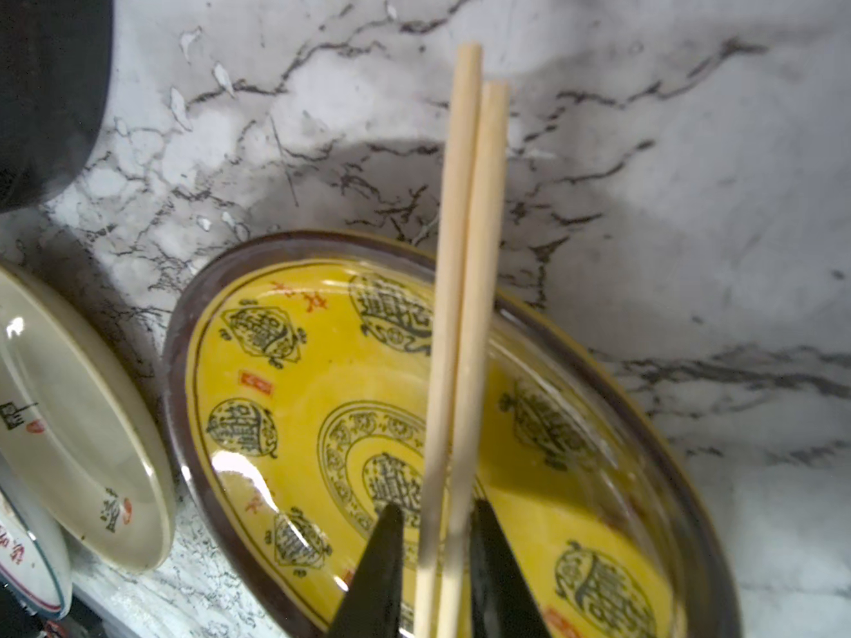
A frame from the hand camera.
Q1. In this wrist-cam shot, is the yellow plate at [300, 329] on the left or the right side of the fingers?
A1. left

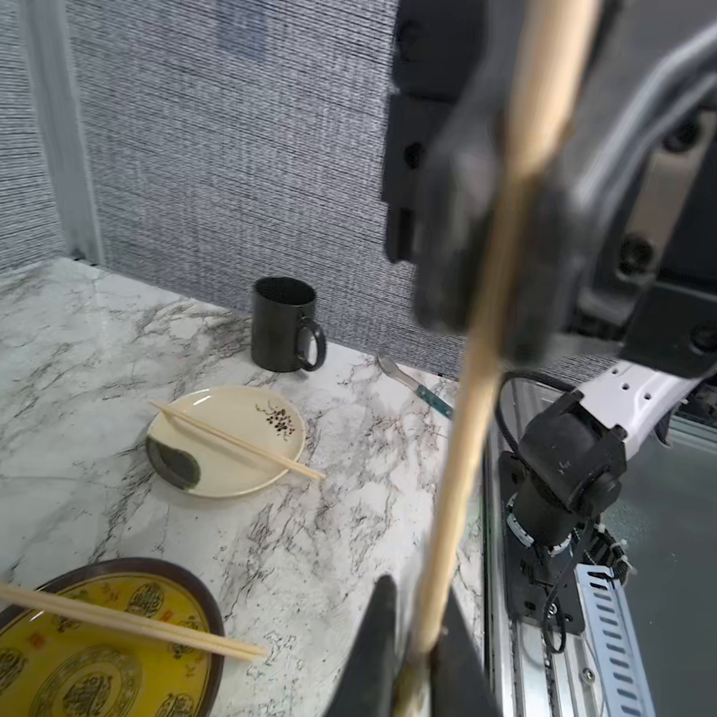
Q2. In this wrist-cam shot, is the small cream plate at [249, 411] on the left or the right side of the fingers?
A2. left

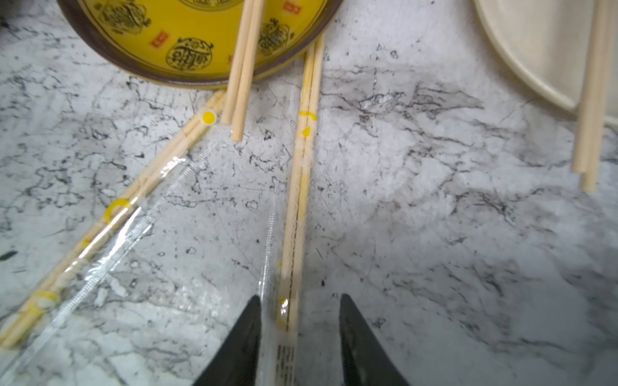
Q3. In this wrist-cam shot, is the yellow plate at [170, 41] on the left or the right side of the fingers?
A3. left

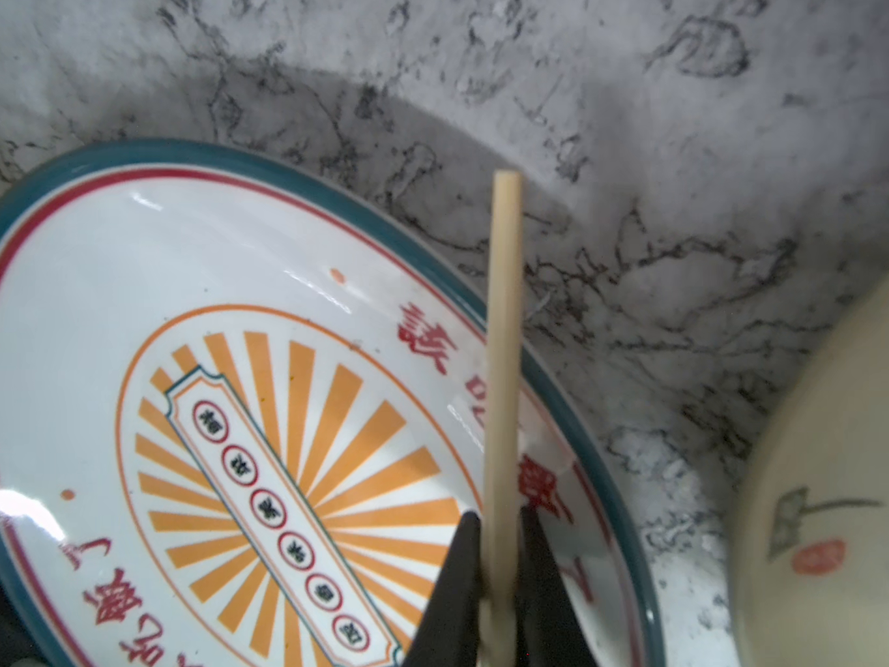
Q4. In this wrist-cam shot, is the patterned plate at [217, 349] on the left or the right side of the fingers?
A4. left

